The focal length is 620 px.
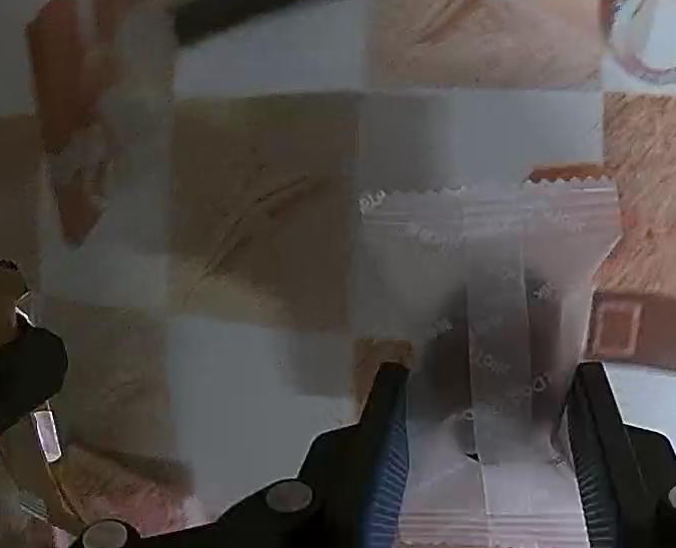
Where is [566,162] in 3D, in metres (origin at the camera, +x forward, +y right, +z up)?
(0.147, 0.057, 0.028)

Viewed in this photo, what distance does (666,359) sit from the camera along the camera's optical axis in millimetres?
142

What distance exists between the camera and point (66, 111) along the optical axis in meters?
0.208

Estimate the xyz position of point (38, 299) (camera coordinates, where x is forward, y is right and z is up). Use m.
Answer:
(0.222, -0.118, -0.012)

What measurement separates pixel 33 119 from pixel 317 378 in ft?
0.484

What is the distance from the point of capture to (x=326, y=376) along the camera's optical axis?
17.8 cm

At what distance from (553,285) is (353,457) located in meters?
0.058

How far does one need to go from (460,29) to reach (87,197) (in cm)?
13.8

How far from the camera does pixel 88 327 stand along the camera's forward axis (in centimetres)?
21.2

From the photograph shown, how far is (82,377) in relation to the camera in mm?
216

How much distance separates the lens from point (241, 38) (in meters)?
0.178

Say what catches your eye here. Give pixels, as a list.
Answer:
- clear snack packet [485, 259]

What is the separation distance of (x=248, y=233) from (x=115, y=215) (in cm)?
5.4

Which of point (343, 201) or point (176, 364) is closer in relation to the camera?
point (343, 201)

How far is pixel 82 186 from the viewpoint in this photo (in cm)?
20.7

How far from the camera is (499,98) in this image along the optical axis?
0.151 metres

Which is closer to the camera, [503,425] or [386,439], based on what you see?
[386,439]

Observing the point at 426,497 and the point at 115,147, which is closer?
the point at 426,497
